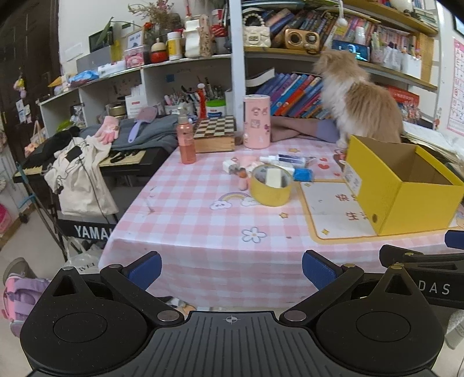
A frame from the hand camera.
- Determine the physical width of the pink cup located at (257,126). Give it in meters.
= 0.078
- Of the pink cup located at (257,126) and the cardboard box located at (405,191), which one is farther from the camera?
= pink cup
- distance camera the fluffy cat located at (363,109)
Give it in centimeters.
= 54.2
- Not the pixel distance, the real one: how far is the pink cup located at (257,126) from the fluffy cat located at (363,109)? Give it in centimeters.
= 34.8
